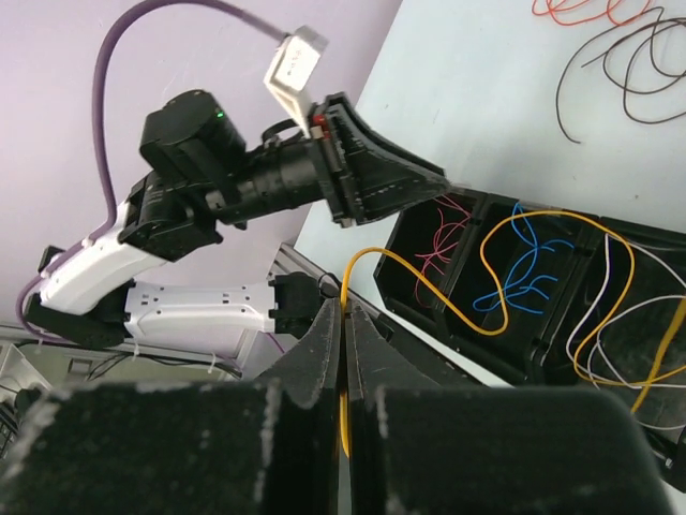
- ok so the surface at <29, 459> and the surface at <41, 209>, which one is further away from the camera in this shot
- The surface at <41, 209>.
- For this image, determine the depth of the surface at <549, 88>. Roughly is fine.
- 21 in.
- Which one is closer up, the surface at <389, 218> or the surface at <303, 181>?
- The surface at <303, 181>.
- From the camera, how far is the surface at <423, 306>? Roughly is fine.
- 23 in.
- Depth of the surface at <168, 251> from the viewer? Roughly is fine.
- 16 in.
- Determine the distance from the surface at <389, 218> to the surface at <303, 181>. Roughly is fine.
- 14 in.
